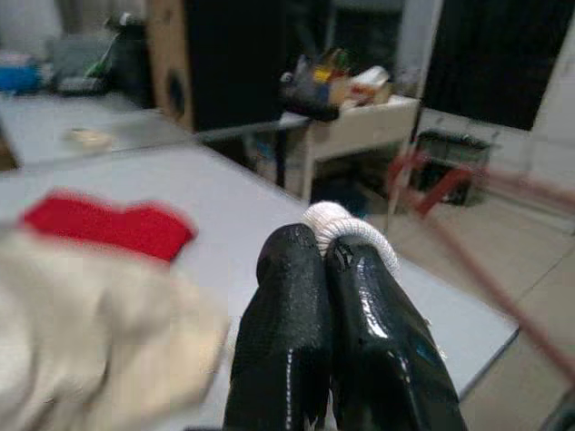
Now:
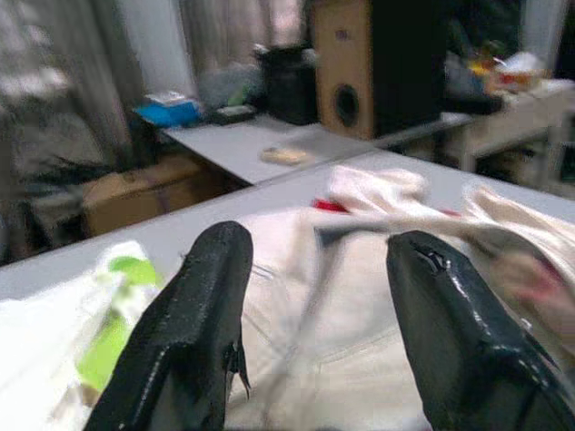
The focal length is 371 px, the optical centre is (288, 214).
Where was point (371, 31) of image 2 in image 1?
[191, 17]
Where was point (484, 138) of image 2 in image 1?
[326, 143]
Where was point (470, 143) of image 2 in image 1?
[312, 147]
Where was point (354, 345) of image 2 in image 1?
out of view
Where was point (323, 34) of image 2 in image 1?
[155, 11]
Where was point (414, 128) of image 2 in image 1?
[245, 125]
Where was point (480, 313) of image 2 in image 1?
on the gripper
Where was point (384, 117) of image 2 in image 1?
[209, 109]
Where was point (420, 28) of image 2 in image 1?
[249, 23]
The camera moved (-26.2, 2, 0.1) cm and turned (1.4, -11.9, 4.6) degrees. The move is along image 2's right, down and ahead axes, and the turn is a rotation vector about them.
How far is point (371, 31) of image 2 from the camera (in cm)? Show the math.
In image 1: (191, 17)
Lens distortion: small
Corrected for the turn = (191, 17) rotated by (-1.4, 11.9, -4.6) degrees = (257, 40)
Disparity in x = 257 - 371 = -114 px
Pixels from centre = 257 - 288 = -31 px
Depth = (focal length * move right - pixels from centre * move ahead) / disparity = (371 * (-26.2) - (-31) * 0.1) / (-114) = (-9720.2 - (-3.1)) / (-114) = -9717.1 / (-114) = 85.2 cm
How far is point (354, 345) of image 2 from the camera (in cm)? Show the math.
In image 1: out of view, so can't triangulate
Depth by eye ~ 24.7 cm
